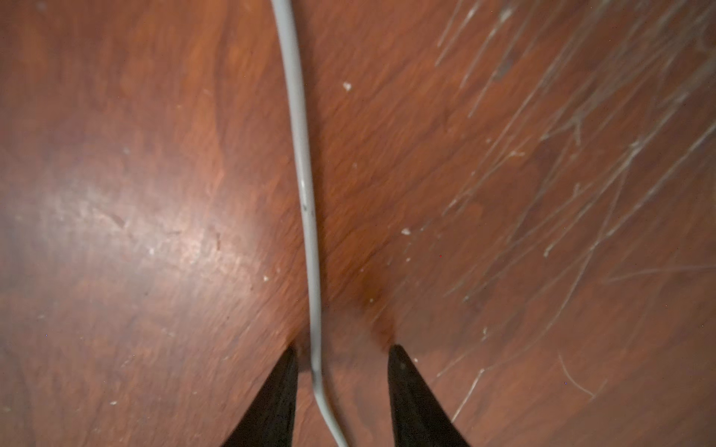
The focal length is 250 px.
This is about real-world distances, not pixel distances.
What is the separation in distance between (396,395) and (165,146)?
98 mm

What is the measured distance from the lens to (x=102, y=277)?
0.077m

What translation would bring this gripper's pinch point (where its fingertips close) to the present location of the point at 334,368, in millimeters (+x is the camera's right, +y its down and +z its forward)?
(-2, 6, 6)

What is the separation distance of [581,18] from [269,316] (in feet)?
0.386

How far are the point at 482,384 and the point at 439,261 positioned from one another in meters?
0.068

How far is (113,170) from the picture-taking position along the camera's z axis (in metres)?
0.066

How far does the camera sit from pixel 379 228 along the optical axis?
7.9 centimetres

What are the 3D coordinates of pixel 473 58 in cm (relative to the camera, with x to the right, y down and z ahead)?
(3.3, -3.8, 6.3)

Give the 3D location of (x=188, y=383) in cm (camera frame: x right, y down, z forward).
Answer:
(-5.9, 6.0, 9.7)

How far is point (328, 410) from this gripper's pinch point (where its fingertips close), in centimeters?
3.0

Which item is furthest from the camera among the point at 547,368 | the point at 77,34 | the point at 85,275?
the point at 547,368

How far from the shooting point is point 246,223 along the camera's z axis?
75 millimetres

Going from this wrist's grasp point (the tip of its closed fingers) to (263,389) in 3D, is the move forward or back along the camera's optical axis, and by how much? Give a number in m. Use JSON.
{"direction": "back", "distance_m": 0.022}

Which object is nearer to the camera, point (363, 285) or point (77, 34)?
point (77, 34)

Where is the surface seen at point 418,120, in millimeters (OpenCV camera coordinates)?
(20, -25, 68)

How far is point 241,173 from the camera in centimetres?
6.9

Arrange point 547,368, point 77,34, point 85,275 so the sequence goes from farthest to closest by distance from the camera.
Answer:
1. point 547,368
2. point 85,275
3. point 77,34

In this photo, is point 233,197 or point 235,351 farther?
point 235,351

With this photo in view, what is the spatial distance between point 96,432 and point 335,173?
0.463 feet

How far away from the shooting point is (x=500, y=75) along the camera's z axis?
0.065m

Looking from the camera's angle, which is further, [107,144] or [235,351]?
[235,351]

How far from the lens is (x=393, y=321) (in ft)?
0.306

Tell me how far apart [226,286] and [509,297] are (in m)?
0.101

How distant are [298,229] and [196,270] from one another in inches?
1.36

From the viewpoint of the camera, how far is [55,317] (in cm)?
8.1

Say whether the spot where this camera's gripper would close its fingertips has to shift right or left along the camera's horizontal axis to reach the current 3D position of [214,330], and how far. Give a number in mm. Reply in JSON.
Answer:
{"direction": "left", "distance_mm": 44}

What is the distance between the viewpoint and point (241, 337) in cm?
9.0
